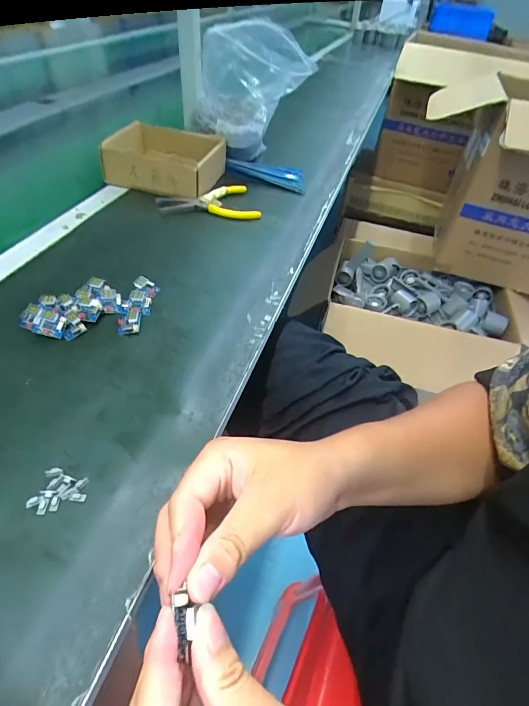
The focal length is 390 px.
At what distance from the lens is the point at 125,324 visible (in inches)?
16.24

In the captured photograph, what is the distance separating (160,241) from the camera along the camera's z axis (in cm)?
59.0

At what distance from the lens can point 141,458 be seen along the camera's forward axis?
0.316 meters

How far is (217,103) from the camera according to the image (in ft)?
2.271

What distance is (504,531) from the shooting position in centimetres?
27.4

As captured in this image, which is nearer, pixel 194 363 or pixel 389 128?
pixel 194 363

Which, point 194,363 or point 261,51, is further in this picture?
point 261,51

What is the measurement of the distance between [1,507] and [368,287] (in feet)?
3.585

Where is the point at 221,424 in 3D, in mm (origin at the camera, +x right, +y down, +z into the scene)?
(-38, 63, 344)

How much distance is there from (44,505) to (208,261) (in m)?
0.361

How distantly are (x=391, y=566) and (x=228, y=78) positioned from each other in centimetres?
75.2

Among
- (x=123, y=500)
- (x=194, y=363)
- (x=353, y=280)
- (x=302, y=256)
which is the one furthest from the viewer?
(x=353, y=280)

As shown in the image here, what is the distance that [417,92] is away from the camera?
1.396m

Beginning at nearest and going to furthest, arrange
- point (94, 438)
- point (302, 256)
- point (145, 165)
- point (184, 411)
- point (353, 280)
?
point (94, 438)
point (184, 411)
point (302, 256)
point (145, 165)
point (353, 280)

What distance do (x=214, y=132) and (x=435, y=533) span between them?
2.285 ft

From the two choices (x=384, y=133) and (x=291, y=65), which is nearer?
(x=291, y=65)

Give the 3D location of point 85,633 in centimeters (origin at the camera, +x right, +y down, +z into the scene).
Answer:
(-10.8, 16.9, 23.6)

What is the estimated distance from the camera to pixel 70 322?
0.399m

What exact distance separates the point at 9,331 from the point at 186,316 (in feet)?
0.589

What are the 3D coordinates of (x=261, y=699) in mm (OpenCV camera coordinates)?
(-1, 151, 171)

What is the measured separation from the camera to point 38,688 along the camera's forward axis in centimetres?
21.6

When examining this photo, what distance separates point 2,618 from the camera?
238 millimetres

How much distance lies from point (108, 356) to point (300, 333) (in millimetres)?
238
